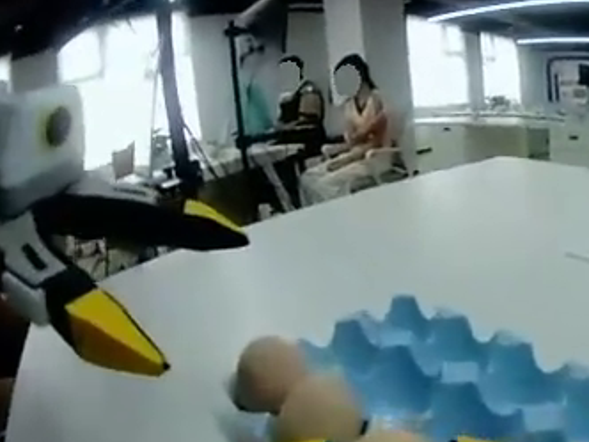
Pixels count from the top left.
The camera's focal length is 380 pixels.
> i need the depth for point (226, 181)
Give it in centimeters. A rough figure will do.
214 centimeters
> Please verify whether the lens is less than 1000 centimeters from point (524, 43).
yes
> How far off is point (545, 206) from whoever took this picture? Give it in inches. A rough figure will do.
20 inches
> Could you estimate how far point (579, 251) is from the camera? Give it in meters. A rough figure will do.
0.33 meters
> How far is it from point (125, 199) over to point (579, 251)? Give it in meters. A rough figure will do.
0.44 meters
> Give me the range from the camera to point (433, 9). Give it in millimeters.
4872 millimeters
